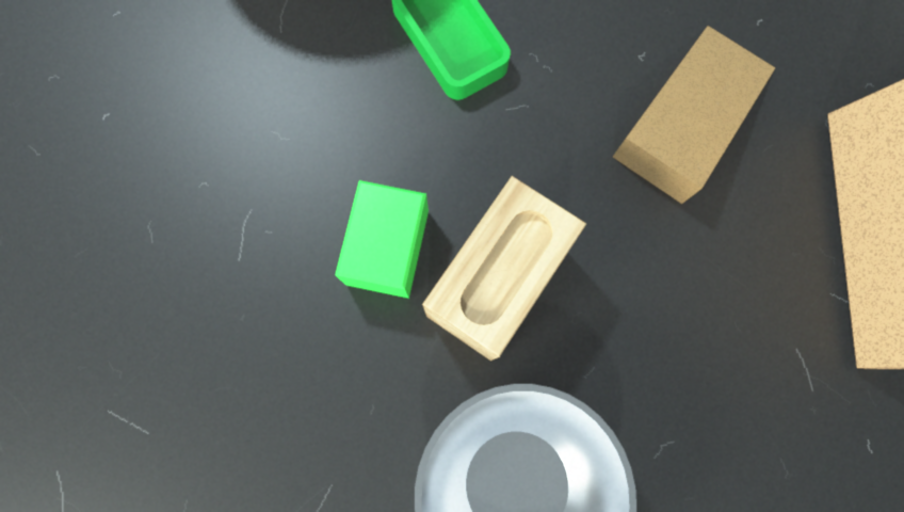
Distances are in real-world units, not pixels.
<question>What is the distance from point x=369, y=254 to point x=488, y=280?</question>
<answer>5.7 cm</answer>
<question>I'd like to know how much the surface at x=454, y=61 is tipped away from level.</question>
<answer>0 deg</answer>
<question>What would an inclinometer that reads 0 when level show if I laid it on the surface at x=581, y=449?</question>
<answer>49 deg</answer>
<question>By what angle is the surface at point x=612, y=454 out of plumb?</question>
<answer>15 deg</answer>
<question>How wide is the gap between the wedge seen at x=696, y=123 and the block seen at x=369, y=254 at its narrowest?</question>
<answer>10.2 cm</answer>
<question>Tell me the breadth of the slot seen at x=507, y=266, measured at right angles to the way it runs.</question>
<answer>1.9 cm</answer>
